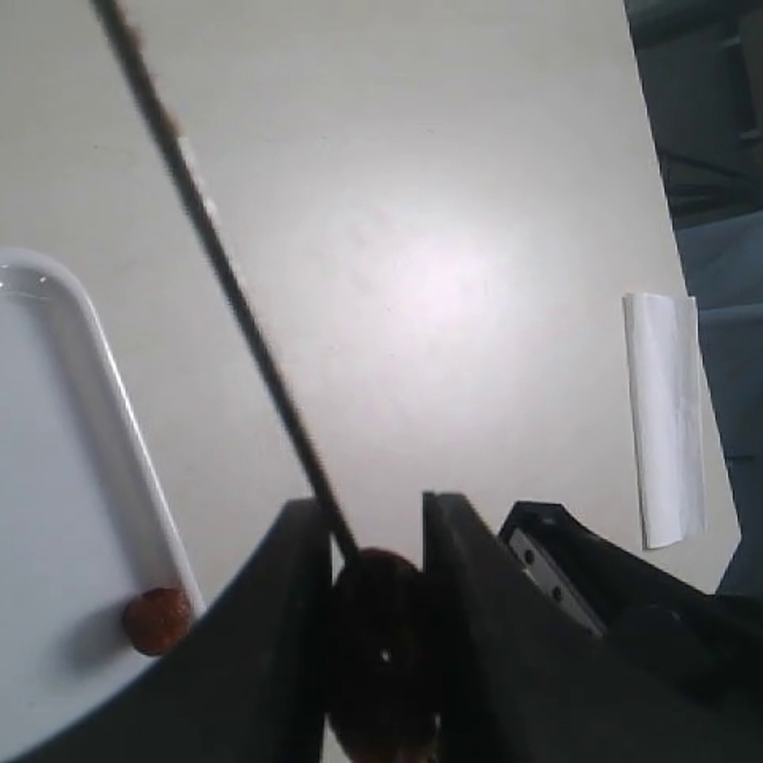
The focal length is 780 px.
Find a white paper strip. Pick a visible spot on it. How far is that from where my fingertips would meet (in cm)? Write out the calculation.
Where the fingertips would meet: pixel (375, 553), depth: about 12.0 cm
White paper strip: pixel (662, 326), depth: about 77.8 cm
Ahead = object depth - fingertip depth = 77.8 - 12.0 = 65.8 cm
Right of the fingertips: about 29.2 cm
Down from the fingertips: about -5.0 cm
Distance = sqrt(ahead^2 + right^2 + down^2) = sqrt(65.8^2 + 29.2^2 + (-5.0)^2) = 72.2 cm
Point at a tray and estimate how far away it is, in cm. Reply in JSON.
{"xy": [8, 477], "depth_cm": 28.4}
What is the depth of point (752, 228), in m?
2.195
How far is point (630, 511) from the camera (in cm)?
70.0
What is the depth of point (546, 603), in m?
0.085
